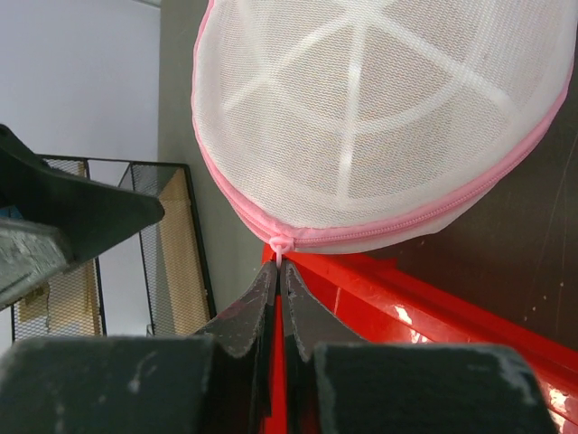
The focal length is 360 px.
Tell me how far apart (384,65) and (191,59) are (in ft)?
1.720

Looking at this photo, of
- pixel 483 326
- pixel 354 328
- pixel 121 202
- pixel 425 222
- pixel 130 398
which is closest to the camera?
pixel 130 398

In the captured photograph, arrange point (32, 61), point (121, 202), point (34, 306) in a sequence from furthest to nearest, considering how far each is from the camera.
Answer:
point (32, 61), point (34, 306), point (121, 202)

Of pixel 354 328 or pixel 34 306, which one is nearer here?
pixel 354 328

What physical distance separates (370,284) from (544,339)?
95mm

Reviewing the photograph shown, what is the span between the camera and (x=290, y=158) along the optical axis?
0.145 meters

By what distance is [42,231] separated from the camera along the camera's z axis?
119 millimetres

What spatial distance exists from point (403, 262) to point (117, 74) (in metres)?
0.706

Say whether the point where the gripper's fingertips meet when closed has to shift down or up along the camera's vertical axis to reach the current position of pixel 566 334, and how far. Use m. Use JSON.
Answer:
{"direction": "down", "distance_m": 0.041}

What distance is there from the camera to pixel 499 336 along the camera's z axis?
15.3 centimetres

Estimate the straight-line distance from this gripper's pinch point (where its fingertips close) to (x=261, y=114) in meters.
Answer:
0.066

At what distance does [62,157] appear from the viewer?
0.501 metres

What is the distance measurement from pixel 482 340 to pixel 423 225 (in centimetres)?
6.1

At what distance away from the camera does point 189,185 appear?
0.594m

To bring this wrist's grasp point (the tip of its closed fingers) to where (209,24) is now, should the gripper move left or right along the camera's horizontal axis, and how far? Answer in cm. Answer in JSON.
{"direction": "left", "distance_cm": 3.3}

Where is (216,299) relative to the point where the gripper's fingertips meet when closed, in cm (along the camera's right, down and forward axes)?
(-10.7, 10.1, 39.0)

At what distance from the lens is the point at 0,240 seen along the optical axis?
4.64 inches

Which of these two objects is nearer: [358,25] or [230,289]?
[358,25]

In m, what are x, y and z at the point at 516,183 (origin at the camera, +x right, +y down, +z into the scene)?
(0.132, -0.021, 0.204)

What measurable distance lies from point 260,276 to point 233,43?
10.6cm

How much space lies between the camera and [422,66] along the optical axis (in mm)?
129

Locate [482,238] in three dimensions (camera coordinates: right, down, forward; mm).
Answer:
(122, 11, 221)

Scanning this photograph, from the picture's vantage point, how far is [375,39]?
134 millimetres

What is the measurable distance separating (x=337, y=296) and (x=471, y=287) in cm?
12.0

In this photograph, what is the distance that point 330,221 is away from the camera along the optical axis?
0.450 feet

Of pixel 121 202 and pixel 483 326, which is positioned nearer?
pixel 483 326

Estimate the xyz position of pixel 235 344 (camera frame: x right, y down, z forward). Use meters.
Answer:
(-0.010, 0.024, 0.069)
